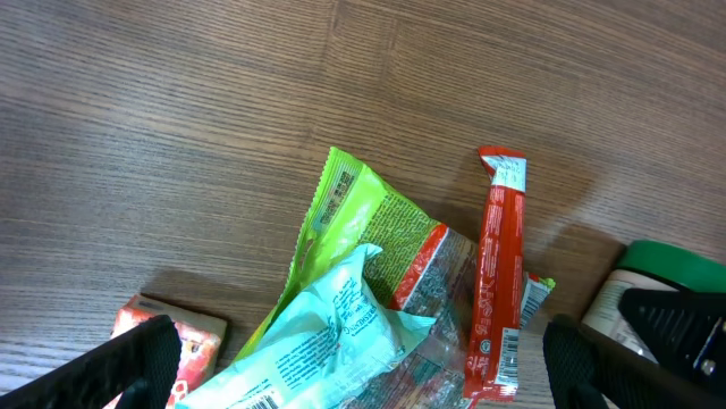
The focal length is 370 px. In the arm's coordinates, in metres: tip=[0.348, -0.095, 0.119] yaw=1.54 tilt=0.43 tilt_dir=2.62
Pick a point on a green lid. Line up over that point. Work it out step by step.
Green lid: pixel (651, 257)
Going straight down, the gripper lands at: (318, 248)
Gap right in the image ≈ 0.216 m
Gap up in the image ≈ -0.009 m
Image right, in the arm's axes = (cos(yaw), sin(yaw)) = (cos(1.54), sin(1.54)) = (0.031, 1.000)
Image up, in the arm's axes = (-sin(yaw), cos(yaw)) = (-1.000, 0.031)
Move = gap right × image right + gap up × image up = 0.216 × (0.031, 1.000) + (-0.009) × (-1.000, 0.031) = (0.016, 0.216) m
Target = tip + move = (0.348, -0.095) + (0.016, 0.216) = (0.364, 0.121) m
Length of the move = √(0.016² + 0.216²) = 0.217 m
Lined up before moving (within 0.02 m)? 0.217 ≥ 0.02, so no
